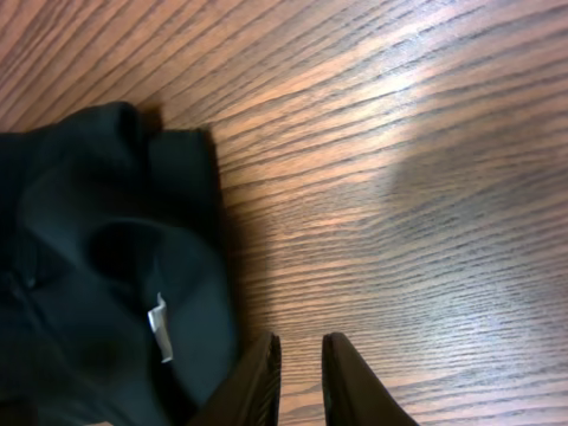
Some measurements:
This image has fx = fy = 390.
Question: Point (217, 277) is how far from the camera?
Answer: 0.211 m

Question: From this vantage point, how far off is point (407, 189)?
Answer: 0.170 m

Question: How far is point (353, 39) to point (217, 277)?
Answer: 0.136 m

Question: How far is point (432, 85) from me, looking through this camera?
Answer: 0.152 m

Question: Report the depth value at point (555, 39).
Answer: 0.131 m

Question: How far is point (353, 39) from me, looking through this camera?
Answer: 0.158 m

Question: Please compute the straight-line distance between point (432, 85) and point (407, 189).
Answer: 0.045 m

